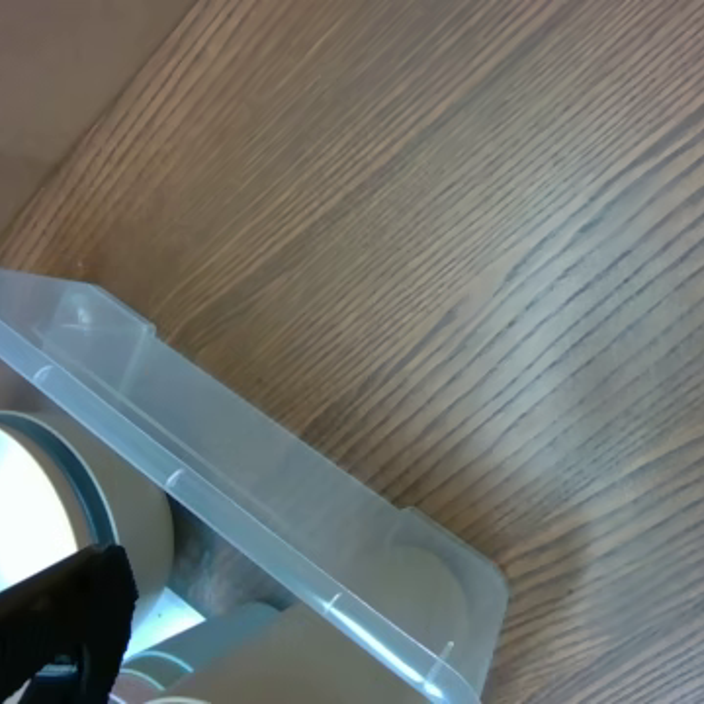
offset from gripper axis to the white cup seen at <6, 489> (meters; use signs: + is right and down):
-0.253, 0.162
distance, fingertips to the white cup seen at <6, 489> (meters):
0.381
